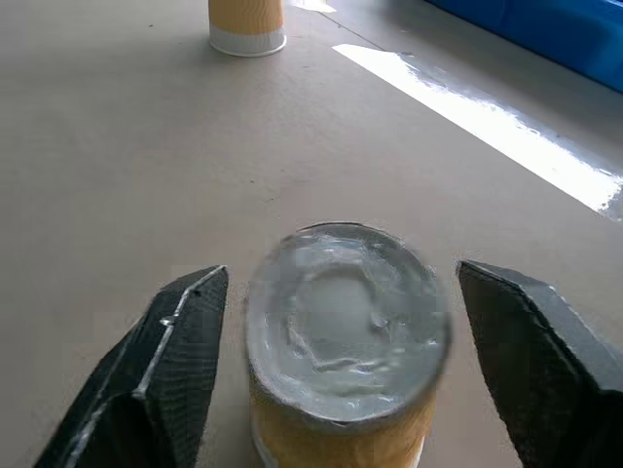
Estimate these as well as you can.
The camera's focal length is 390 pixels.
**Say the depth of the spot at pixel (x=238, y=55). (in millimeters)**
341 millimeters

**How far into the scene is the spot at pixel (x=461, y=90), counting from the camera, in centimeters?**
32.7 centimeters

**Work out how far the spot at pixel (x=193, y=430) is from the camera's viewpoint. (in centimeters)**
7.4 centimeters

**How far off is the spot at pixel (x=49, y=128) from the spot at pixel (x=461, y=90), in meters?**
0.323 meters

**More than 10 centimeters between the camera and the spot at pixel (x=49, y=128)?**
yes

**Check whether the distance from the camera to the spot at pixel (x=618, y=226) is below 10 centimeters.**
no

